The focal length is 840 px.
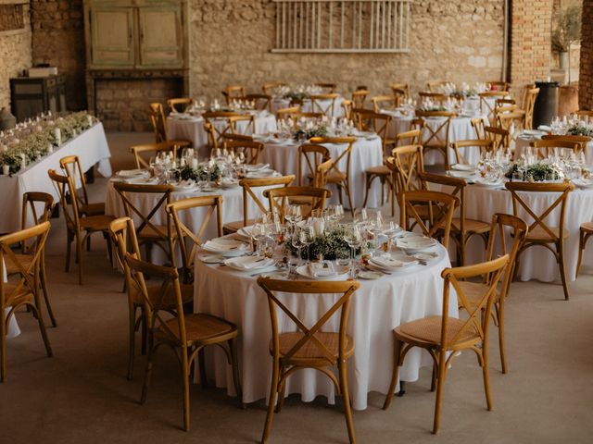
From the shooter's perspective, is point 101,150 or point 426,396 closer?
point 426,396

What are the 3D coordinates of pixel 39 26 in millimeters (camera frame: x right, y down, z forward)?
(-4664, -3555, 15320)

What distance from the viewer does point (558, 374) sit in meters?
5.05

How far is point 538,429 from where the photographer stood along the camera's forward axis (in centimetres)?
435

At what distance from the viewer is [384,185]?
947cm

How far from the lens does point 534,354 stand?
5.36 meters

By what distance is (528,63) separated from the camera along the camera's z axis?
49.2 feet

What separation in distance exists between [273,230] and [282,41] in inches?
429

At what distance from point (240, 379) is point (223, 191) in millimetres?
2433

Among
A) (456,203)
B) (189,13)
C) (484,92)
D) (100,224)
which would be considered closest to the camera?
(456,203)

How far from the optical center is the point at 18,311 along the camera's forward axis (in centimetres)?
622

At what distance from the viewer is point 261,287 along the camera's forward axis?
4082 millimetres

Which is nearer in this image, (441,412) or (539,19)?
(441,412)

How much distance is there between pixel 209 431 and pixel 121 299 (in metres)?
2.36

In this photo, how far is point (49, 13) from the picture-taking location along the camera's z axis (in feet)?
50.1

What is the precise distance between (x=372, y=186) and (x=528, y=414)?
505 centimetres

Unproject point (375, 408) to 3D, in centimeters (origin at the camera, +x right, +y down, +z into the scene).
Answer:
(43, 102, 459)

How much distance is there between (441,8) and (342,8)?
5.89 ft

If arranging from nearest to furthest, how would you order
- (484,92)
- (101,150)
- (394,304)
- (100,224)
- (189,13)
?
(394,304) < (100,224) < (101,150) < (484,92) < (189,13)

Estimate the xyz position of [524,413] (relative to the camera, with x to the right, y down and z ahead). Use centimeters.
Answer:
(123, 103, 454)

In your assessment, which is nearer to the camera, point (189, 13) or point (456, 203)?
point (456, 203)

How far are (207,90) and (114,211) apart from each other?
884cm

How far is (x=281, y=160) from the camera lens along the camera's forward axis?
355 inches
